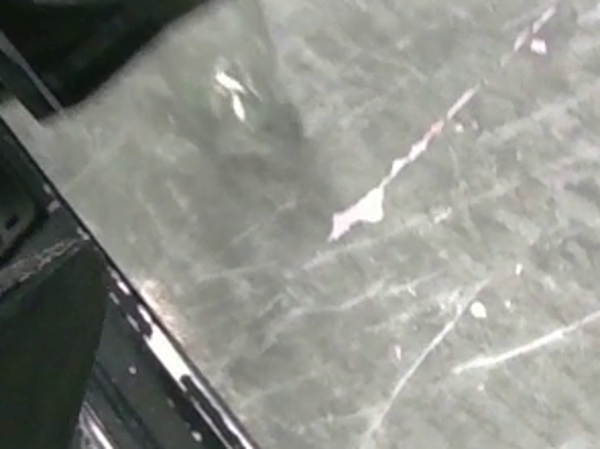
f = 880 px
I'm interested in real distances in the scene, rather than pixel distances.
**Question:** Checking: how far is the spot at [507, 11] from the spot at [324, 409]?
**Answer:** 233 mm

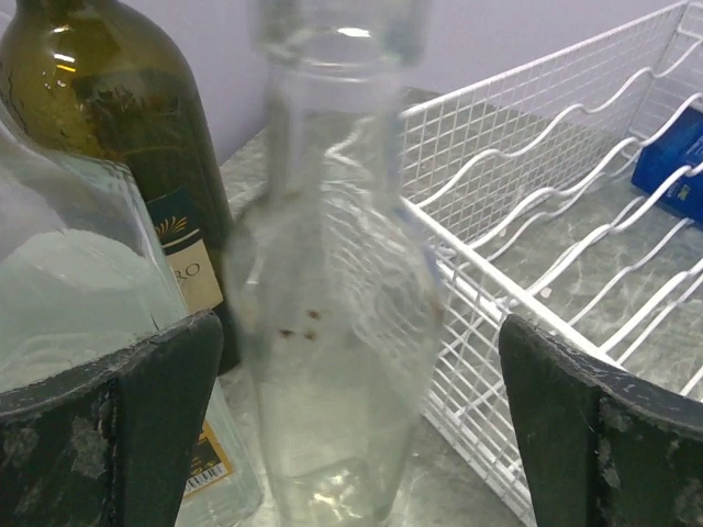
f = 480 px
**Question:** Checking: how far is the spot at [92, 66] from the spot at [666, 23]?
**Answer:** 428 mm

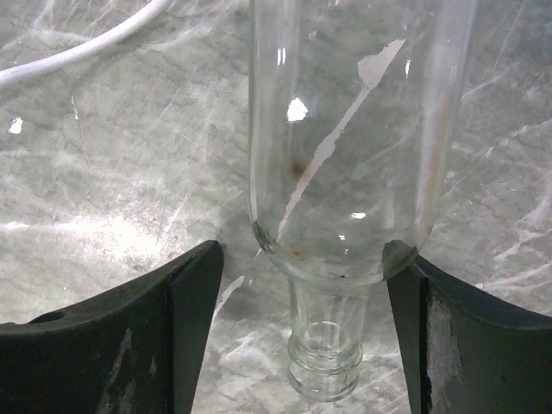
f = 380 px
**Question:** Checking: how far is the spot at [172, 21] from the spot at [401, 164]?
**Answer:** 100 mm

